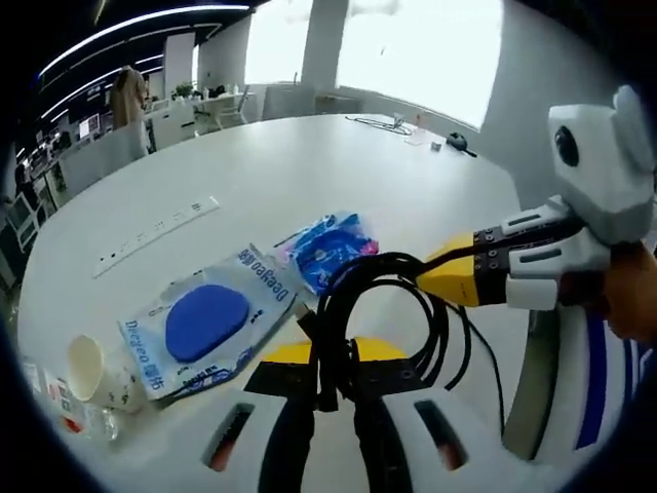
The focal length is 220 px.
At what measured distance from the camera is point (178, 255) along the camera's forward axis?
264mm

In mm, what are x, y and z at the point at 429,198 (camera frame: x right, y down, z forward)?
(237, -114, 493)

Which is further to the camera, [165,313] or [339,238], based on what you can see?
[339,238]

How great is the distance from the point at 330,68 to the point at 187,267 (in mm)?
2888

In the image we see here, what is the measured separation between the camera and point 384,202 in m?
0.439

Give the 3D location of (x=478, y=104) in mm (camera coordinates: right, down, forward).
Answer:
(1323, -1283, 1331)

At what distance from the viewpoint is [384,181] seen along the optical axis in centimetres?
52.3

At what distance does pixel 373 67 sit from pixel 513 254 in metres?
2.631

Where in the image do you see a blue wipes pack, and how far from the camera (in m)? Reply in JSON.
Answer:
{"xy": [329, 247], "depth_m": 0.299}

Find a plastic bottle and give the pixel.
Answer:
[61,406]

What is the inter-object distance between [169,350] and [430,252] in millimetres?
398

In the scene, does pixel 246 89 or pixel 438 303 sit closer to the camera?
pixel 438 303

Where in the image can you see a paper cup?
[98, 370]

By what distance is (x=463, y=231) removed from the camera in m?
0.411

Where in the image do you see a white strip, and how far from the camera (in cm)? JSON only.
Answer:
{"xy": [154, 234], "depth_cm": 28.4}

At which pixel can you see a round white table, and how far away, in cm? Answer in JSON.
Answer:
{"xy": [309, 164], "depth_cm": 53.6}

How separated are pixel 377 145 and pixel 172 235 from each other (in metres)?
0.743

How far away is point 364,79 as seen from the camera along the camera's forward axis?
1.940 m

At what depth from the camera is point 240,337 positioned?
19.5 centimetres

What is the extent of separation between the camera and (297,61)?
7.638 ft

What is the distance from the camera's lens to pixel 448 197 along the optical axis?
0.521 metres

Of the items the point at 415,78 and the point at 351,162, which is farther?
the point at 415,78
